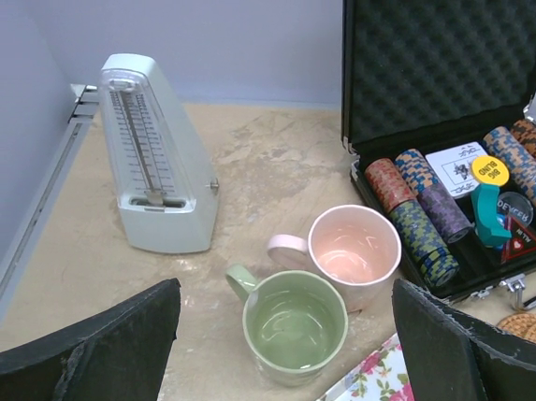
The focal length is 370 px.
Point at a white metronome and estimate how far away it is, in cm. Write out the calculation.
Pixel: (165, 177)
Edges: (110, 161), (202, 144)
Apparent span = sqrt((202 - 110)^2 + (161 - 144)^2) = 94 px
Physical span ≈ 9.3 cm
Distance = focal length * physical span / apparent span = 370 * 9.3 / 94 = 36.6 cm
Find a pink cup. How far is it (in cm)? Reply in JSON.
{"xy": [352, 247], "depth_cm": 41.3}
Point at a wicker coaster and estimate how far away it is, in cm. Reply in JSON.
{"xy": [518, 322], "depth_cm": 39.7}
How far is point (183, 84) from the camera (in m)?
0.575
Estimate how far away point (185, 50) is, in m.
0.529
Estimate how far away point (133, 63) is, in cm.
28.7
